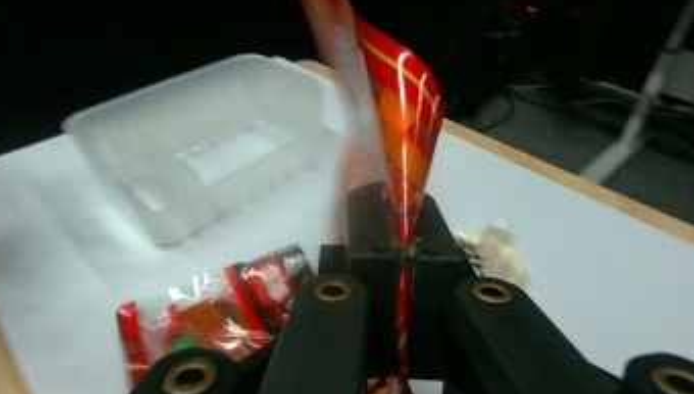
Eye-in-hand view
1. depth from camera for the point at [260, 101]
[A] 115.2cm
[B] 28.6cm
[C] 231.3cm
[D] 57.4cm
D
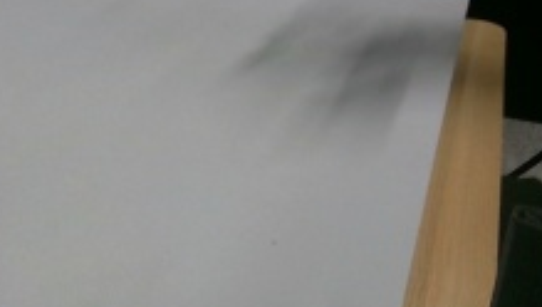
2. depth from camera for the point at [476, 65]
[A] 46.6cm
[B] 93.5cm
A
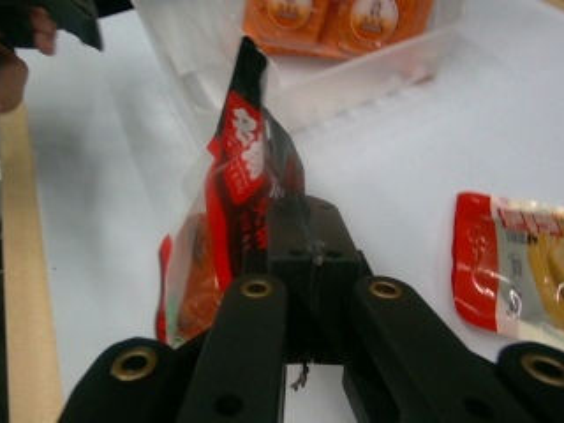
3. depth from camera for the point at [104, 201]
[A] 27.0cm
[B] 9.6cm
[C] 5.7cm
[D] 16.1cm
A
